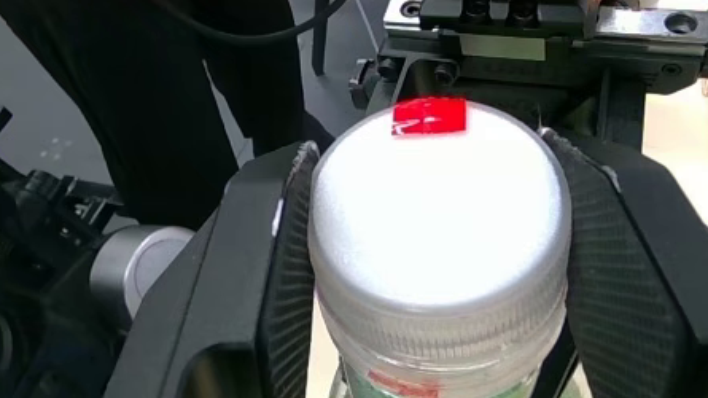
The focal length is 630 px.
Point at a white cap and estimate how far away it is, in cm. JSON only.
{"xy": [439, 233], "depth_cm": 8.1}
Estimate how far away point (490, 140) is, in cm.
9.1
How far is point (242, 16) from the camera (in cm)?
80.8
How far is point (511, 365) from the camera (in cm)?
8.4
